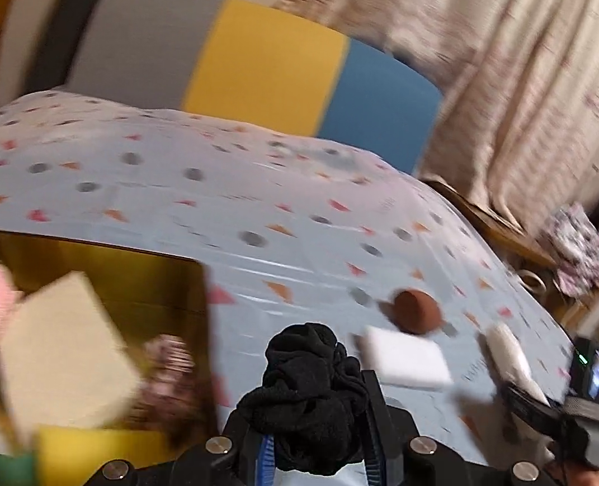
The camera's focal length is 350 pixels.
Q: What's the z-distance of the spot at [380, 183] from the camera?
(A) 712 mm
(B) 1170 mm
(C) 1922 mm
(D) 433 mm
A: (A) 712 mm
Q: the depth at the spot at [310, 438]?
(A) 29 mm
(B) 17 mm
(C) 83 mm
(D) 49 mm
A: (C) 83 mm
Q: What's the depth of the spot at [468, 98] in this frame?
(A) 527 mm
(B) 1074 mm
(C) 259 mm
(D) 127 mm
A: (B) 1074 mm
Q: In terms of distance to the camera, which is greater: the spot at [101, 453] or the spot at [248, 152]?
(A) the spot at [101, 453]
(B) the spot at [248, 152]
A: (B) the spot at [248, 152]
